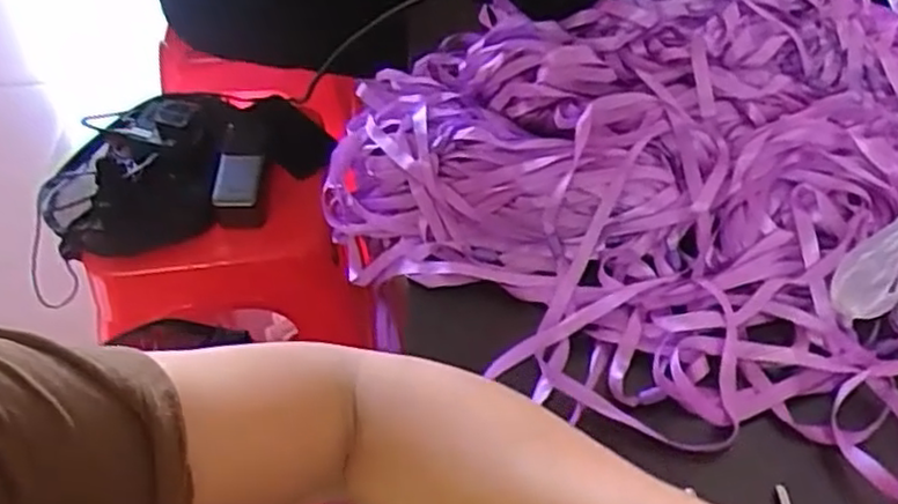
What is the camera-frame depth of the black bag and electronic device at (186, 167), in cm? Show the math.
Edge pixels: (37, 208), (334, 139)
Real size across the line of sight: about 38.7 cm
Apparent size = sqrt((334 - 37)^2 + (208 - 139)^2) = 305 px
Focal length: about 800 px
Depth = focal length * real size / apparent size = 800 * 38.7 / 305 = 101.5 cm
